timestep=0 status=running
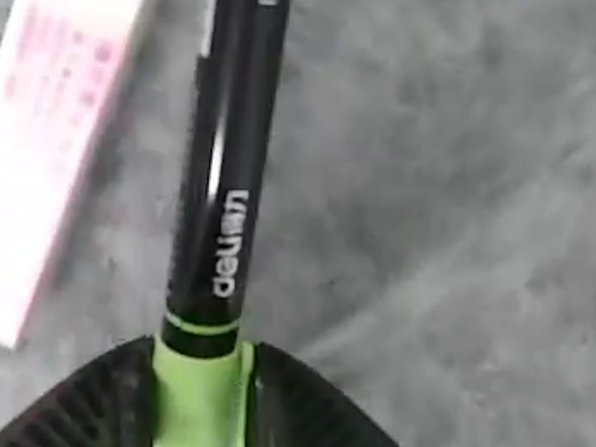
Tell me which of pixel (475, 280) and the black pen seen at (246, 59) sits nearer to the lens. black pen seen at (246, 59)
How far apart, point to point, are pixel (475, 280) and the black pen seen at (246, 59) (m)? 0.058
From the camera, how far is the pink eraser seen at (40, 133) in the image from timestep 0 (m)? 0.109
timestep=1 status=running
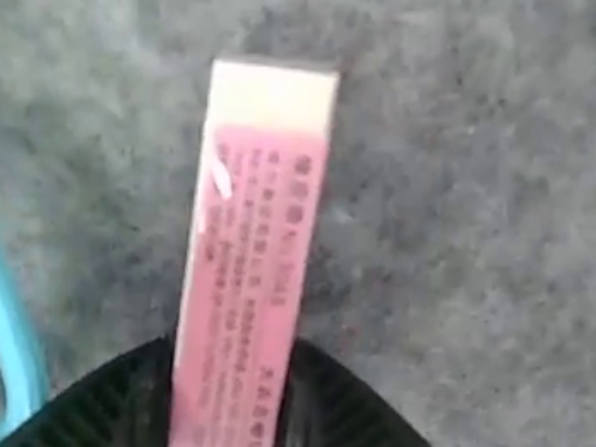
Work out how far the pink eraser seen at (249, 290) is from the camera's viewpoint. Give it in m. 0.106
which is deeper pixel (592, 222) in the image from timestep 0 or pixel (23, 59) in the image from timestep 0 pixel (592, 222) in the image from timestep 0
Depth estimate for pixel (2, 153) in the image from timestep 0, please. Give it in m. 0.110
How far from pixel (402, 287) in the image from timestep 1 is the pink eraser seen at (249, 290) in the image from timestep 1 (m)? 0.027
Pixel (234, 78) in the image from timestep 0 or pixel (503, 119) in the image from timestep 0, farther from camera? pixel (503, 119) in the image from timestep 0
